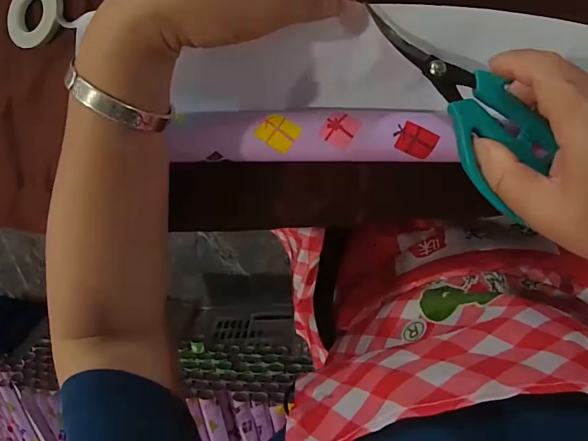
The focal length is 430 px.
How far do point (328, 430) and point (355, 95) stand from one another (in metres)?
0.19

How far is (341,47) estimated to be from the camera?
0.24 meters

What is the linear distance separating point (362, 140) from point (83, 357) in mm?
201

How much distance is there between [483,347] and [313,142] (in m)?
0.14

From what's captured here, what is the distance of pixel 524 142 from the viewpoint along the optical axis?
0.21m

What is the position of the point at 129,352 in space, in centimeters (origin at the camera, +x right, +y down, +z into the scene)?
(-9.7, 7.6, 23.0)

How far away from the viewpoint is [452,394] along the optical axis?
6.42 inches

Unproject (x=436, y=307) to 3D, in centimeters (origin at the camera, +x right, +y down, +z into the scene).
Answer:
(9.8, 6.2, 28.6)

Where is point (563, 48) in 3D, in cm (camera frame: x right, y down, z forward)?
(17.3, -11.2, 22.5)

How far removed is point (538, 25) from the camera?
0.728ft

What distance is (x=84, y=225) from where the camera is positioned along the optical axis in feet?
0.65

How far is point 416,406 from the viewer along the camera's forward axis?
0.17m

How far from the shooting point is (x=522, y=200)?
0.19 meters

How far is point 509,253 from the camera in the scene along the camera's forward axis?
34.1cm

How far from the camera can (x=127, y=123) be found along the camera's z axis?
0.622 ft

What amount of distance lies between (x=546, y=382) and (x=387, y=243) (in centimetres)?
26.5

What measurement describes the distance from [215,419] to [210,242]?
0.58m
